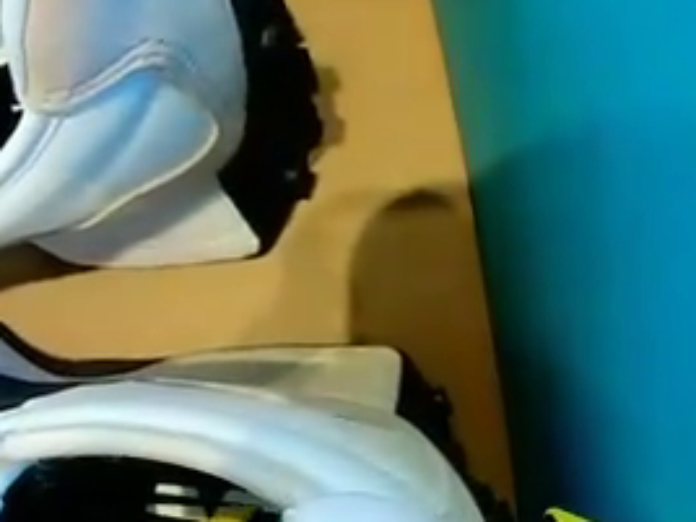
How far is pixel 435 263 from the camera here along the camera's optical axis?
175 mm

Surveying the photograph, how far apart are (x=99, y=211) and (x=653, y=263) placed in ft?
0.361

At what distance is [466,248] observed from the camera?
0.575 ft

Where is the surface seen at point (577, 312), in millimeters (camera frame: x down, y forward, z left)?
(10, 106, -48)

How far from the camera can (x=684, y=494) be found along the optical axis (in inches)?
2.71

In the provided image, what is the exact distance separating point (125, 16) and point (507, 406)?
0.505 feet

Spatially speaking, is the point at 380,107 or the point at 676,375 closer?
the point at 676,375

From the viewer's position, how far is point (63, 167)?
0.093 meters

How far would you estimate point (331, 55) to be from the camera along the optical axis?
0.600 feet

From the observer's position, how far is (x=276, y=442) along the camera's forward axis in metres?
0.084

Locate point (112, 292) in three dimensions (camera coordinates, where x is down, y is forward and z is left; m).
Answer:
(0.009, 0.178, 0.082)

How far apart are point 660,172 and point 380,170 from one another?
0.383ft

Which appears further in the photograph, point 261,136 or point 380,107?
point 380,107

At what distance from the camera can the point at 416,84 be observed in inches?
7.13

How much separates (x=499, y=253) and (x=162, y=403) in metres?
0.106

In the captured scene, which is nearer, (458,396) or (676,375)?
(676,375)

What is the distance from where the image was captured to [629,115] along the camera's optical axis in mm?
74

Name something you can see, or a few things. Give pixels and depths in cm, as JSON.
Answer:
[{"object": "teal shoebox", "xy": [632, 170], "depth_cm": 7.6}]
